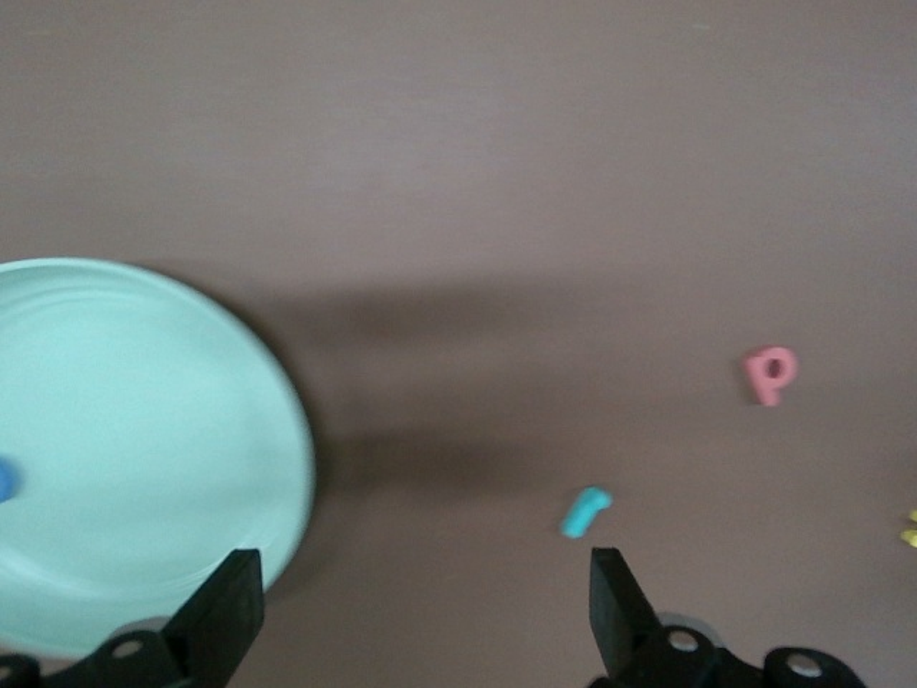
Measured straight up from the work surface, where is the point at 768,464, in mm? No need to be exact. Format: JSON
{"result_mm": 0}
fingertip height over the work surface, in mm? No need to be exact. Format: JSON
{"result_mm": 136}
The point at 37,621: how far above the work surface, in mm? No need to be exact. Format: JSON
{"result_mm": 19}
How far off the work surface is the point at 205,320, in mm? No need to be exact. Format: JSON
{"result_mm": 16}
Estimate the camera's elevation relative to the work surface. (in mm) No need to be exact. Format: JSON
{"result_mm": 284}
